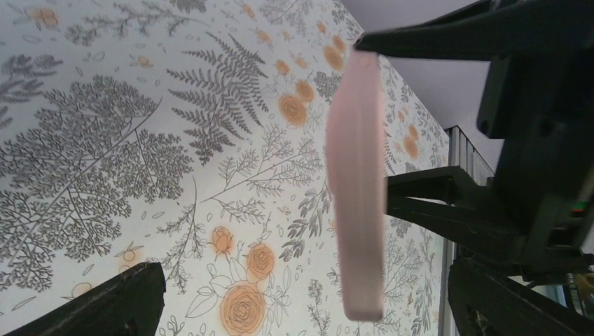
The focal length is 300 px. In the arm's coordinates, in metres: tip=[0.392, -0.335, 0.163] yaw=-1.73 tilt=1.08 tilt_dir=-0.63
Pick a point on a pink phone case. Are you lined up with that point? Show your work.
Pink phone case: at (355, 115)
Where the gripper would land, going straight down: (304, 276)
Error right in the image ≈ -0.018 m (measured parallel to the ground, though from here the point appears right of the landing spot)
Error up in the image ≈ 0.030 m
Image right, in the arm's axes = (cos(yaw), sin(yaw)) = (cos(-1.73), sin(-1.73)) = (-0.159, -0.987)
Image up, in the arm's axes = (-sin(yaw), cos(yaw)) = (0.987, -0.159)
Move = error right × image right + error up × image up = -0.018 × (-0.159, -0.987) + 0.030 × (0.987, -0.159) = (0.032, 0.013) m
Goal = tip + move = (0.392, -0.335) + (0.032, 0.013) = (0.424, -0.322) m
Length of the move = √(0.032² + 0.013²) = 0.035 m
Lined up (within 0.02 m)? 0.035 ≥ 0.02, so no
